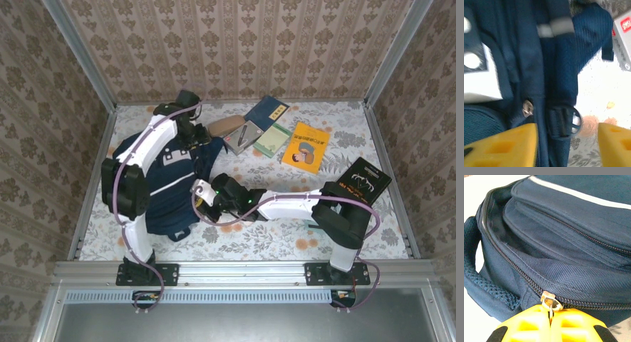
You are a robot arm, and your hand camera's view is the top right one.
Measured from the fingertips, the round plastic buckle at pixel <563, 122> is 67 mm away.
